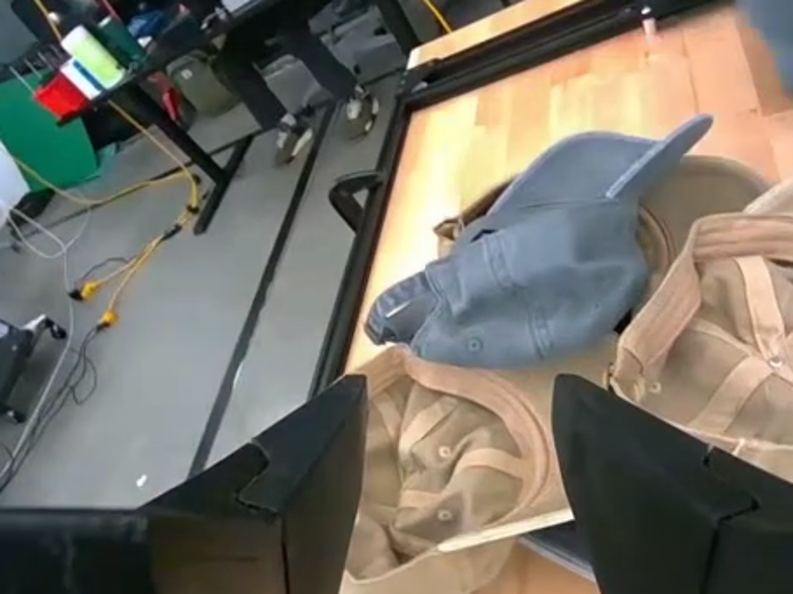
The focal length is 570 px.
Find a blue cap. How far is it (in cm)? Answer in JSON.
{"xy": [542, 272], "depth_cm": 34.2}
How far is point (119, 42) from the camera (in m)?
2.264
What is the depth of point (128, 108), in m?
2.813
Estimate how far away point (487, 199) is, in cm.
57.6
